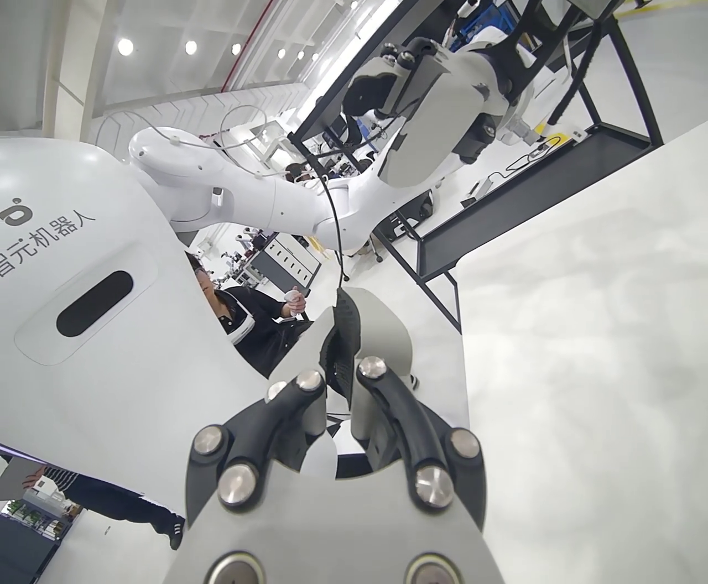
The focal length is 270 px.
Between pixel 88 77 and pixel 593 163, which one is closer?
pixel 593 163

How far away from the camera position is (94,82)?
10.565 feet

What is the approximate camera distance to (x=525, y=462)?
0.266 m

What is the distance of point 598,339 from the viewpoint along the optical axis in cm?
29.0

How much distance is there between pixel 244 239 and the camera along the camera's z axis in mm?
3744

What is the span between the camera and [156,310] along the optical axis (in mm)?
264

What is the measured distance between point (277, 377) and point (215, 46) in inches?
212.22

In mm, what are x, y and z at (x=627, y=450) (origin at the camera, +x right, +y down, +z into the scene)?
(241, 151, 211)

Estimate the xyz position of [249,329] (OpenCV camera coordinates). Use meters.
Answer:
(-0.400, 0.204, 1.076)

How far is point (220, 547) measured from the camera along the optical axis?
4.7cm

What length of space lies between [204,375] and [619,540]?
16.39 inches

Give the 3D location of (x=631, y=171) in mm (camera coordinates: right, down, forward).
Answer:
(453, -171, 405)

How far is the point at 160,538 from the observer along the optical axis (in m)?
1.647

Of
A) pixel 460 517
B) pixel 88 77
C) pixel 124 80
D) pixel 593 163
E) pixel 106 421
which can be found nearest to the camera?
pixel 460 517

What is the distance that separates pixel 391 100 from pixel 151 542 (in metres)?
2.815

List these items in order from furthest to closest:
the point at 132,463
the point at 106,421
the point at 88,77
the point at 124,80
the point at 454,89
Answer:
the point at 124,80, the point at 88,77, the point at 132,463, the point at 106,421, the point at 454,89

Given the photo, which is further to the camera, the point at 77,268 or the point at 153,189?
the point at 153,189

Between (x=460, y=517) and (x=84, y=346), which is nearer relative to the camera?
(x=460, y=517)

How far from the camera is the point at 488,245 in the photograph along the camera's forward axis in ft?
1.768

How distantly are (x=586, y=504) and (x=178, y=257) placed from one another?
0.457 m

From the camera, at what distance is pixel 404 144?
0.156 meters

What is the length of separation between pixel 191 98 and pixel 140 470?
5.194 metres

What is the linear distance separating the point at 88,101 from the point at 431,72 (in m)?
5.234
